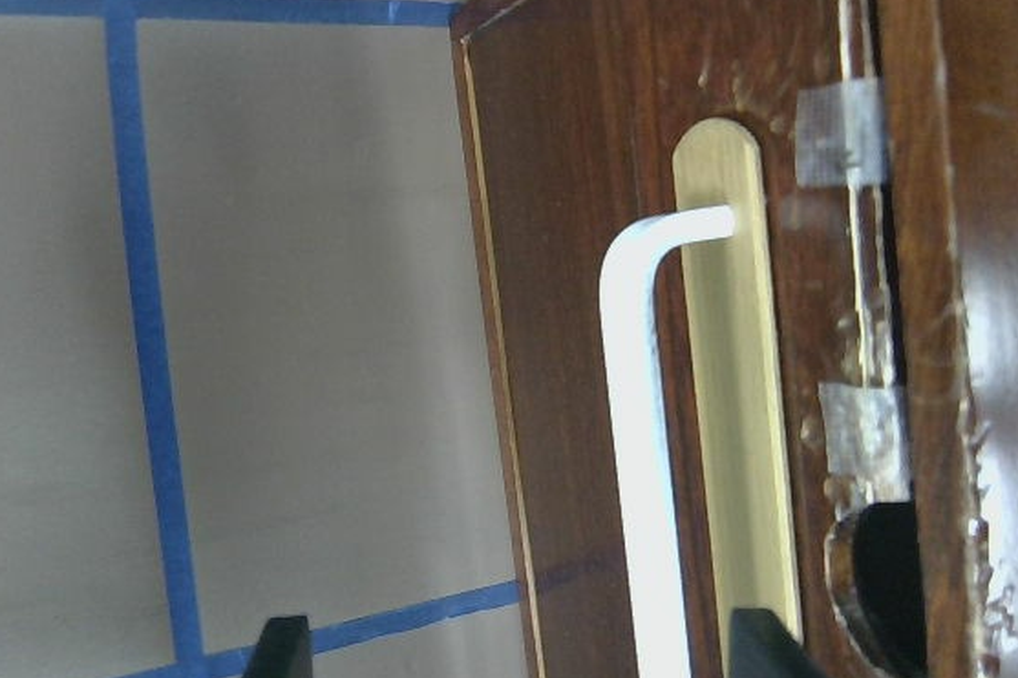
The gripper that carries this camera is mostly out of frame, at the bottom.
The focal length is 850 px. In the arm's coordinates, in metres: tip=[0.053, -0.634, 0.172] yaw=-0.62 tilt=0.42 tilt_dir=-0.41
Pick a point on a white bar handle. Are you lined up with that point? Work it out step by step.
White bar handle: pixel (635, 256)
Spot straight below the gripper: (300, 484)
Offset right in the image ≈ 0.042 m
Offset up in the image ≈ 0.075 m
Image right, in the arm's axes = (cos(yaw), sin(yaw)) = (cos(-0.62), sin(-0.62)) = (0.814, -0.581)
Image up, in the arm's axes = (-sin(yaw), cos(yaw)) = (0.581, 0.814)
Move = offset right * image right + offset up * image up = 0.042 * (0.814, -0.581) + 0.075 * (0.581, 0.814) = (0.078, 0.037) m
Goal = tip + move = (0.053, -0.634) + (0.078, 0.037) = (0.131, -0.597) m
Distance to move = sqrt(0.078^2 + 0.037^2) = 0.086 m
Lined up (within 0.02 m)? 0.086 >= 0.02, so no
